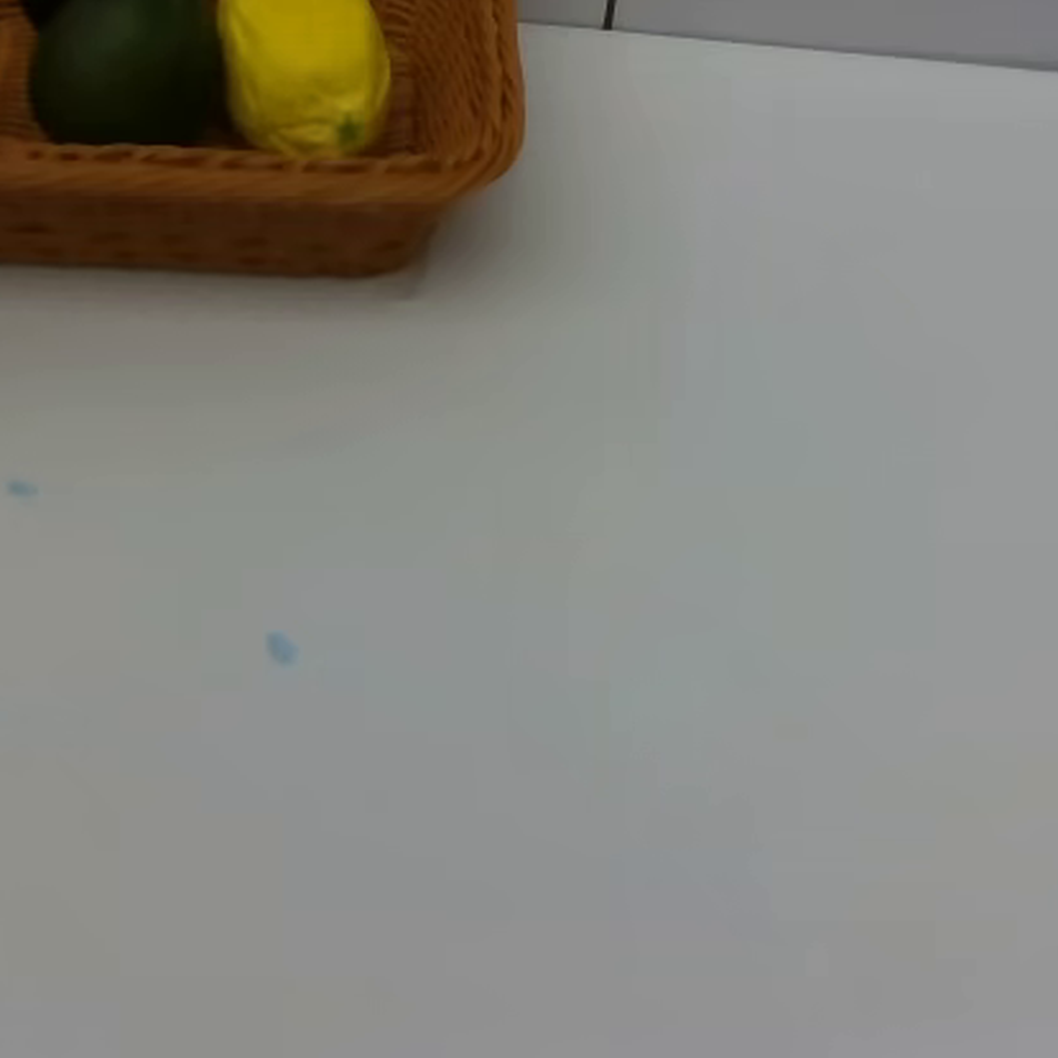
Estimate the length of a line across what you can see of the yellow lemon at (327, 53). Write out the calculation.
Physical size: about 5.8 cm
Edge pixels: (229, 67), (385, 46)
Size in pixels = sqrt((385 - 229)^2 + (67 - 46)^2) = 157 px
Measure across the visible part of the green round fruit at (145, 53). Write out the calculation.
Physical size: about 6.3 cm
Edge pixels: (34, 53), (217, 53)
Size in pixels = 217 - 34 = 183 px
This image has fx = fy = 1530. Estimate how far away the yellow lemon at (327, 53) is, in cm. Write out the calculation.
Depth = focal length * physical size / size in pixels = 1530 * 5.8 / 157 = 56.5 cm
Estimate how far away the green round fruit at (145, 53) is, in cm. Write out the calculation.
Depth = focal length * physical size / size in pixels = 1530 * 6.3 / 183 = 52.7 cm
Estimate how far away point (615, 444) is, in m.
0.518
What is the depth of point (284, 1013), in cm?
37.8
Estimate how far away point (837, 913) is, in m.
0.406
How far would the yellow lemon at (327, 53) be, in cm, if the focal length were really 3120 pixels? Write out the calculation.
Depth = focal length * physical size / size in pixels = 3120 * 5.8 / 157 = 115.3 cm
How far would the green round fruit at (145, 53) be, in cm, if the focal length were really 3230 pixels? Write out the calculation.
Depth = focal length * physical size / size in pixels = 3230 * 6.3 / 183 = 111.2 cm
